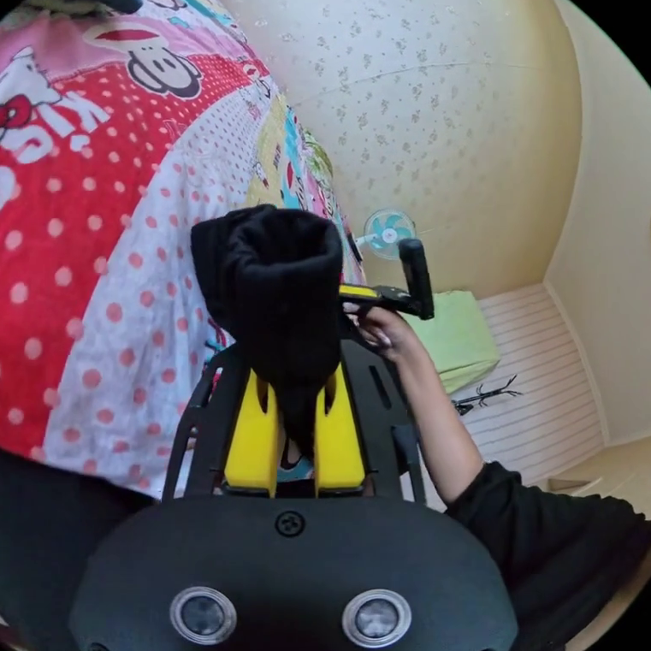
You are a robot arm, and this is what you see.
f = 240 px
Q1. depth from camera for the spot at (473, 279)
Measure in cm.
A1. 236.1 cm.

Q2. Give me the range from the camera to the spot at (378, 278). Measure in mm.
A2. 2189 mm.

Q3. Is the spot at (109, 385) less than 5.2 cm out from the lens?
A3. No.

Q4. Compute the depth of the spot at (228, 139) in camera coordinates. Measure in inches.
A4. 10.4 in.

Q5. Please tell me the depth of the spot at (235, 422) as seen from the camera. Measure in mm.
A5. 74 mm.

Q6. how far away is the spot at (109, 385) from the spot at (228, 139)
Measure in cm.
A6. 34.5 cm.

